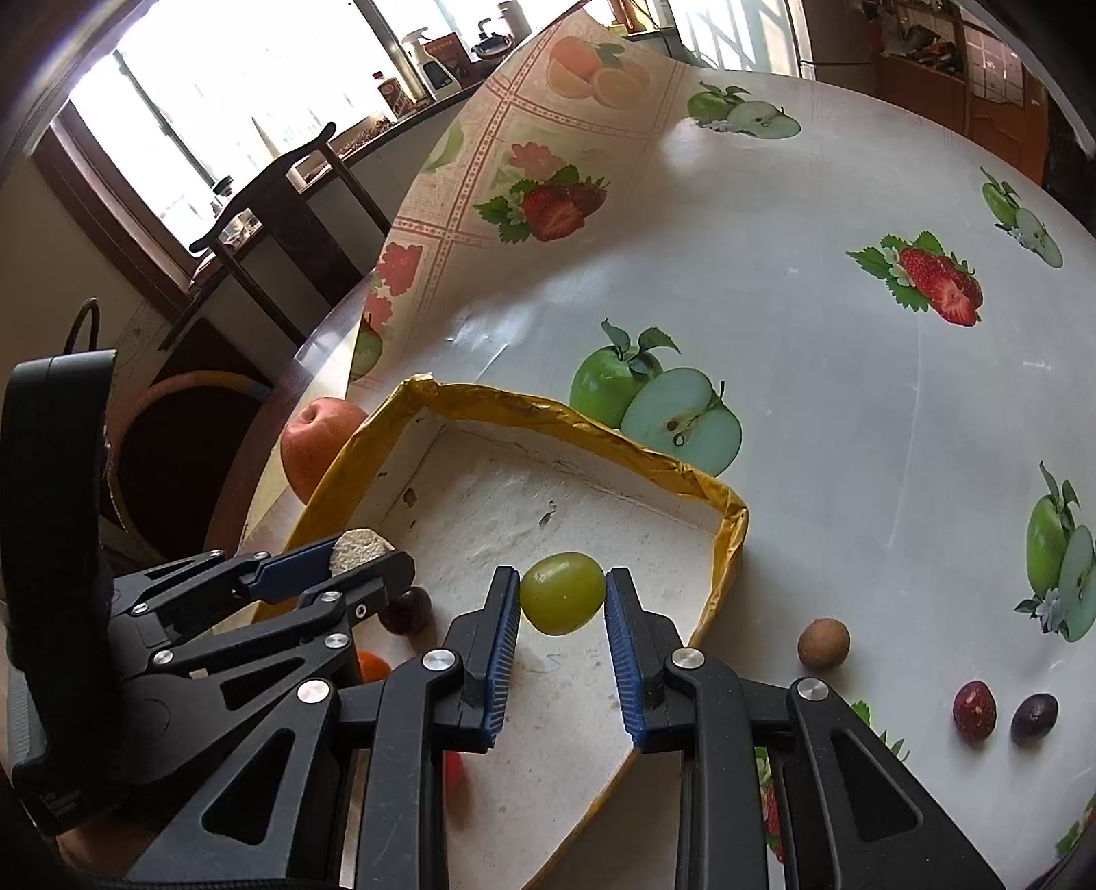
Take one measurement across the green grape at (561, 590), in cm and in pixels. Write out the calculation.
Actual size ~ 2.3 cm
Endpoints: (545, 557), (580, 626)
Size in pixels = sqrt((580 - 545)**2 + (626 - 557)**2) = 77 px
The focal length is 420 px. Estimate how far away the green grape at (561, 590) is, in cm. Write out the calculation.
Depth = focal length * actual size / size in pixels = 420 * 2.3 / 77 = 12.5 cm
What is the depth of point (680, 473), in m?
0.153
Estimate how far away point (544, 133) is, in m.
0.246
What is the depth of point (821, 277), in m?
0.173
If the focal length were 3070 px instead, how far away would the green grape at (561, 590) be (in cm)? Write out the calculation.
Depth = focal length * actual size / size in pixels = 3070 * 2.3 / 77 = 91.7 cm
